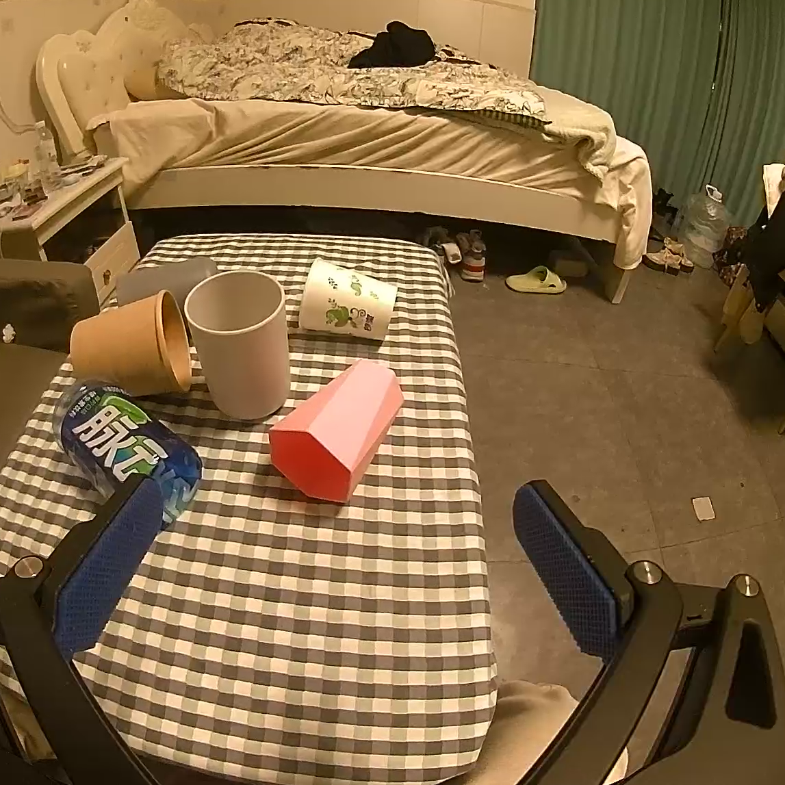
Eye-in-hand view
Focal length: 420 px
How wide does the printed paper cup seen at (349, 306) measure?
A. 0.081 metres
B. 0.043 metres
A. 0.081 metres
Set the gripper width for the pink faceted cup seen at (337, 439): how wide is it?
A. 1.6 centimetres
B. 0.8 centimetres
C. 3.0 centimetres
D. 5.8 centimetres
D. 5.8 centimetres
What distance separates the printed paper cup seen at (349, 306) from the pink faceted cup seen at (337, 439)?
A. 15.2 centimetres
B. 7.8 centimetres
A. 15.2 centimetres
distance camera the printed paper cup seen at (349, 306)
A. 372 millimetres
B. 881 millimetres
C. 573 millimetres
A. 372 millimetres
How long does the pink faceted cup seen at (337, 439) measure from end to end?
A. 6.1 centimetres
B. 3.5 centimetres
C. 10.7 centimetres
C. 10.7 centimetres
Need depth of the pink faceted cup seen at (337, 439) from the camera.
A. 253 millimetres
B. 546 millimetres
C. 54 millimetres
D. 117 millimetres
A. 253 millimetres
